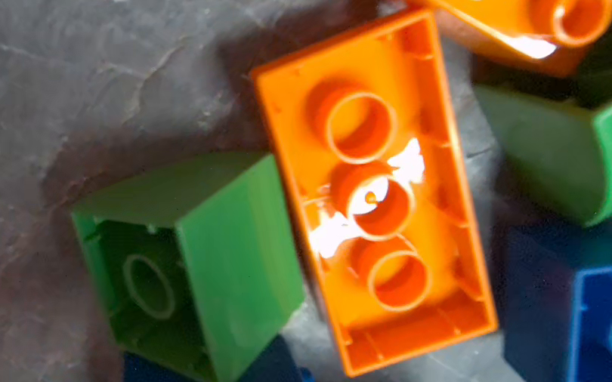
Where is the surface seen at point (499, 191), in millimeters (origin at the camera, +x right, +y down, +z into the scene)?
(40, 0, 131)

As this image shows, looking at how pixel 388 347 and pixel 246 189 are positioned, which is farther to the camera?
pixel 388 347

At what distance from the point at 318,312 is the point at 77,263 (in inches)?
2.30

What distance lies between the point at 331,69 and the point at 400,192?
0.089 ft

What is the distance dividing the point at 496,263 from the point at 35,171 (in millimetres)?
107

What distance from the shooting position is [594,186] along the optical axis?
0.345 feet

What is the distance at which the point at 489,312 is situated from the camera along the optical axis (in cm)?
12.2

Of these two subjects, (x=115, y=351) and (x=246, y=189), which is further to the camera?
(x=115, y=351)

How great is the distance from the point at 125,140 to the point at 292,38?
0.131 ft

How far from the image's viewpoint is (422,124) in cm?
11.3

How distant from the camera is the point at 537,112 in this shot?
0.10m

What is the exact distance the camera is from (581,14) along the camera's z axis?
99 millimetres

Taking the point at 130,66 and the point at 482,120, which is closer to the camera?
the point at 130,66

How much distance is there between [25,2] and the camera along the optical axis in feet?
0.29

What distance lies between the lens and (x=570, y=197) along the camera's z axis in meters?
0.12

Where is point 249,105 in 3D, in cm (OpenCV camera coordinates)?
(-1.2, -1.7, 10.9)

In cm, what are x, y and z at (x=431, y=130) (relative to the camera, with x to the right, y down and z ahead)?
(2.2, -1.1, 11.1)

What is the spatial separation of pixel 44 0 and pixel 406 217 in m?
0.08

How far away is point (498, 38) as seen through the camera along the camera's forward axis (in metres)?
0.10

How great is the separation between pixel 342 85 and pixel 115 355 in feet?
0.26

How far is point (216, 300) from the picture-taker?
0.288 feet
